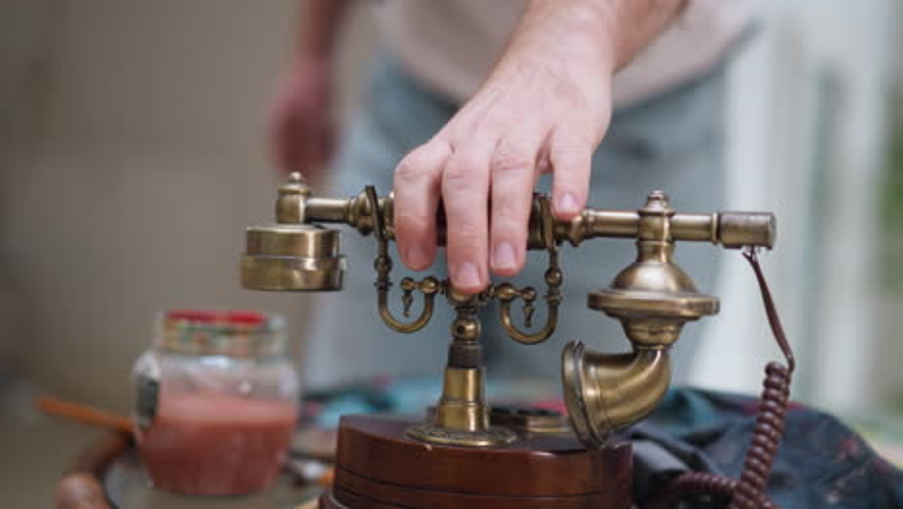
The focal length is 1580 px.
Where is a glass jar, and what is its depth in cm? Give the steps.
Pixel: (215, 401)
Endpoints: (205, 494), (226, 313)
Size in the image = √((226 - 205)² + (494 - 313)²) = 182 px
Real size ≈ 9.8 cm
Distance from the camera = focal length × real size / size in the image = 1580 × 9.8 / 182 = 85.1 cm
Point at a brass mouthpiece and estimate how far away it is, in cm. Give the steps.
Pixel: (645, 328)
Endpoints: (589, 446), (672, 211)
Size in the image = √((672 - 589)² + (446 - 211)²) = 249 px
Real size ≈ 10.4 cm
Distance from the camera = focal length × real size / size in the image = 1580 × 10.4 / 249 = 66.0 cm
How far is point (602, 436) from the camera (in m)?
0.669
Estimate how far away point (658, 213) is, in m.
0.661
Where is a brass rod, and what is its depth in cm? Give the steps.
Pixel: (583, 224)
Endpoints: (305, 213), (772, 232)
Size in the image = √((772 - 305)² + (232 - 213)²) = 467 px
Real size ≈ 19.5 cm
Distance from the camera = focal length × real size / size in the image = 1580 × 19.5 / 467 = 66.0 cm
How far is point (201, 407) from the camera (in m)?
0.836
